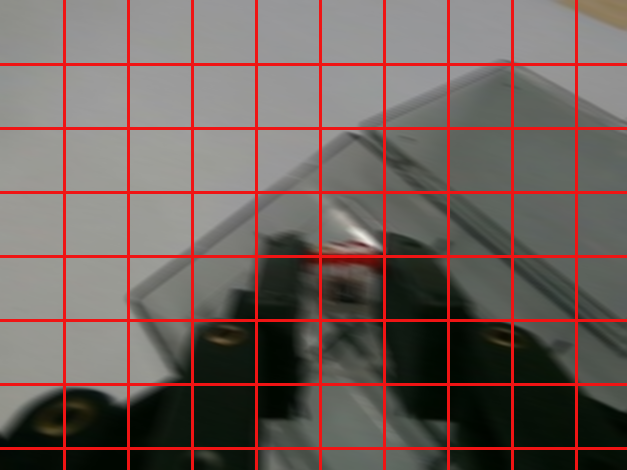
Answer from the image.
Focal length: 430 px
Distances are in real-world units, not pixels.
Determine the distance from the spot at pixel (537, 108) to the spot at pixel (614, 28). Approximately 7.6 centimeters.
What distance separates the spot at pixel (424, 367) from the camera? Approximately 7.3 centimeters.
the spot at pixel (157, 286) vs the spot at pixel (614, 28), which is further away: The spot at pixel (614, 28).
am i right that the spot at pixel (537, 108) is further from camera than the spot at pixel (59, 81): No.
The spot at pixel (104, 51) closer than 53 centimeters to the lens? Yes.
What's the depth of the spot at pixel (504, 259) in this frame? Approximately 19.5 centimeters.
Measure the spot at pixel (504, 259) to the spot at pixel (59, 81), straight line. Approximately 32.8 centimeters.
